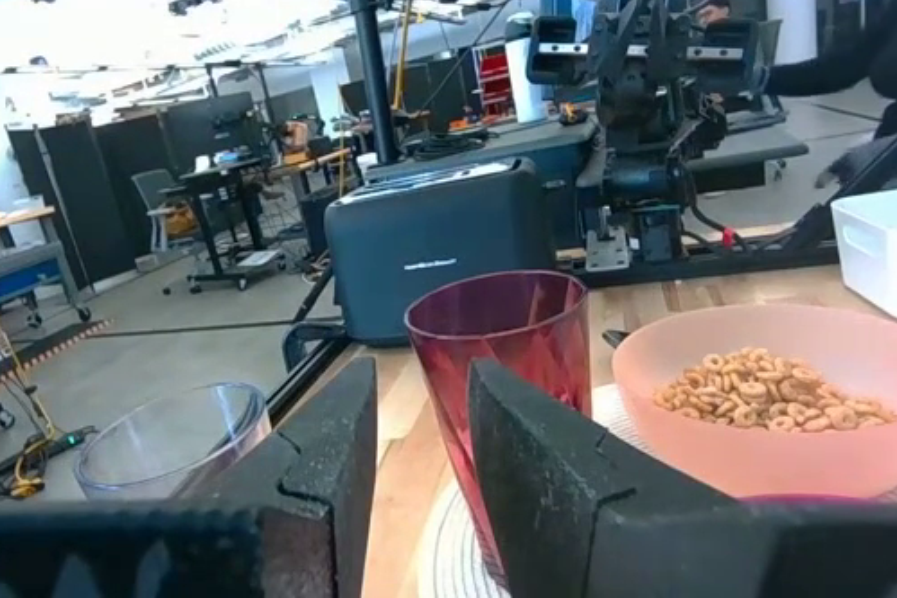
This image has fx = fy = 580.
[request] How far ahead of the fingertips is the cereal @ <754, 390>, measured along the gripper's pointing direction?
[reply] 239 millimeters
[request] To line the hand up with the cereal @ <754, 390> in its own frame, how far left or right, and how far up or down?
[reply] Right: 244 millimeters and down: 144 millimeters
